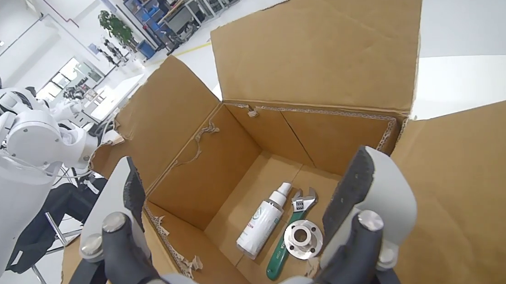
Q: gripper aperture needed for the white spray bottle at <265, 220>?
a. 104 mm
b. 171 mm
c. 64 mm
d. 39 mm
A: d. 39 mm
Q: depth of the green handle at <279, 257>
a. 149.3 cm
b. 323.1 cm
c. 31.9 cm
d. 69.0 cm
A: c. 31.9 cm
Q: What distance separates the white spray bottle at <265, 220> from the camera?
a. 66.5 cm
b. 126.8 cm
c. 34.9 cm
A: c. 34.9 cm
